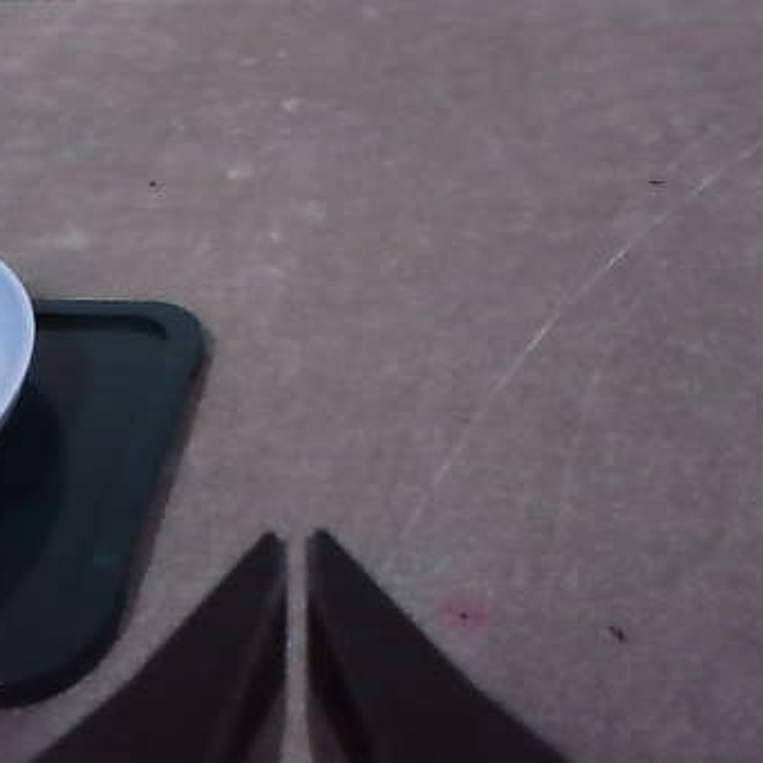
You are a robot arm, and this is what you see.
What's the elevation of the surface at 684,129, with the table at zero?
About 0.0 centimeters
